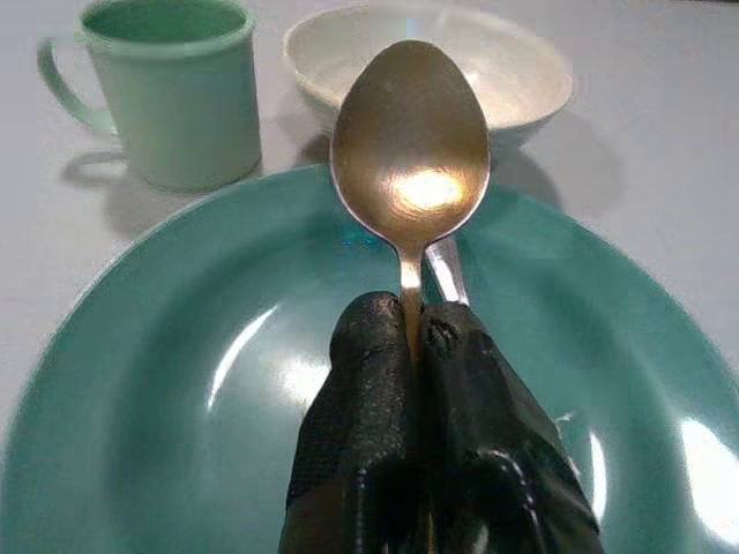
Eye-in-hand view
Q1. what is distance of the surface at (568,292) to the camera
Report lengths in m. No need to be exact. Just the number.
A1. 0.20

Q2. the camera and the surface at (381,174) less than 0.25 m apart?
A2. Yes

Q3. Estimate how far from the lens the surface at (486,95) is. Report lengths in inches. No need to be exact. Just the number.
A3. 12

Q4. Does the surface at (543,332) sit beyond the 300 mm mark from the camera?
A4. No

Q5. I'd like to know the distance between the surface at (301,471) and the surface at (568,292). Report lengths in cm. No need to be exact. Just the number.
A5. 17

